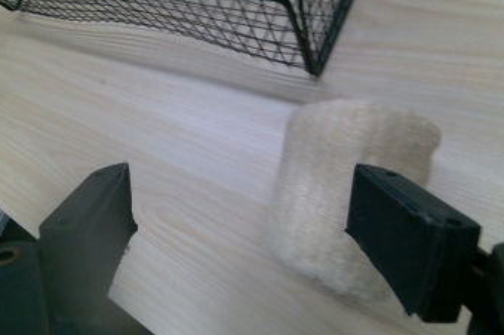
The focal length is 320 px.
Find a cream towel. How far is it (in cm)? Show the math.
Position in the image: (344, 132)
Opposite edges: (317, 278), (372, 104)
Apparent span = √((372 - 317)² + (278 - 104)²) = 182 px
Actual span ≈ 7.9 cm
Distance = focal length × actual span / apparent span = 320 × 7.9 / 182 = 13.9 cm
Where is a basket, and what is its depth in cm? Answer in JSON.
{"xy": [276, 22], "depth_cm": 22.8}
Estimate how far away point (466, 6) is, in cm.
18.1
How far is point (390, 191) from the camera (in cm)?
8.0
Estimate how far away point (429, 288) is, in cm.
6.7
